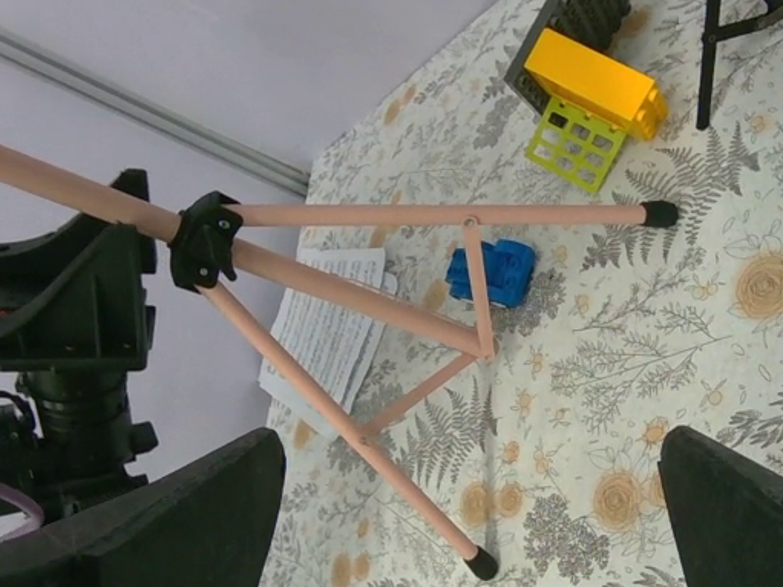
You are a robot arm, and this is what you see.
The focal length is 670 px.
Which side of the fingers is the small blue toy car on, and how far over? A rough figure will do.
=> right: 1 in
